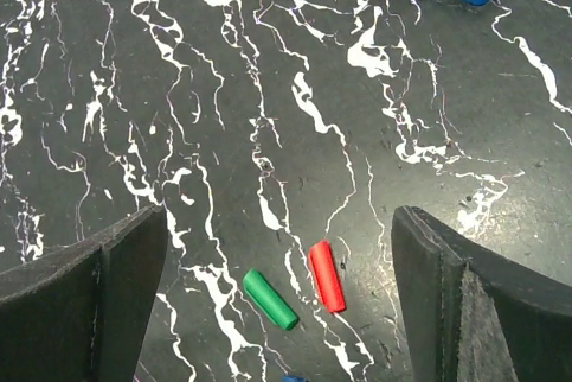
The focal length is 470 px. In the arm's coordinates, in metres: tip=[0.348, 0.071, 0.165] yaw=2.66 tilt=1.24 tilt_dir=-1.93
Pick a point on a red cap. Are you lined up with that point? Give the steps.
Red cap: pixel (320, 255)
Where the gripper would land if it went straight down: (364, 268)
Gap right in the image ≈ -0.025 m
Gap up in the image ≈ 0.007 m
Image right, in the arm's axes = (cos(yaw), sin(yaw)) = (cos(2.66), sin(2.66)) = (-0.886, 0.463)
Image up, in the arm's axes = (-sin(yaw), cos(yaw)) = (-0.463, -0.886)
Move = gap right × image right + gap up × image up = -0.025 × (-0.886, 0.463) + 0.007 × (-0.463, -0.886) = (0.019, -0.018) m
Goal = tip + move = (0.348, 0.071) + (0.019, -0.018) = (0.367, 0.053) m
Length of the move = √(0.019² + (-0.018)²) = 0.026 m
Lined up (within 0.02 m)? 0.026 ≥ 0.02, so no
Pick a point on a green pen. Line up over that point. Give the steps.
Green pen: pixel (257, 287)
Where the gripper would land if it went straight down: (364, 268)
Gap right in the image ≈ -0.066 m
Gap up in the image ≈ -0.011 m
Image right, in the arm's axes = (cos(yaw), sin(yaw)) = (cos(2.66), sin(2.66)) = (-0.886, 0.463)
Image up, in the arm's axes = (-sin(yaw), cos(yaw)) = (-0.463, -0.886)
Move = gap right × image right + gap up × image up = -0.066 × (-0.886, 0.463) + (-0.011) × (-0.463, -0.886) = (0.064, -0.021) m
Goal = tip + move = (0.348, 0.071) + (0.064, -0.021) = (0.412, 0.050) m
Length of the move = √(0.064² + (-0.021)²) = 0.067 m
Lined up already (within 0.02 m)? 0.067 ≥ 0.02, so no
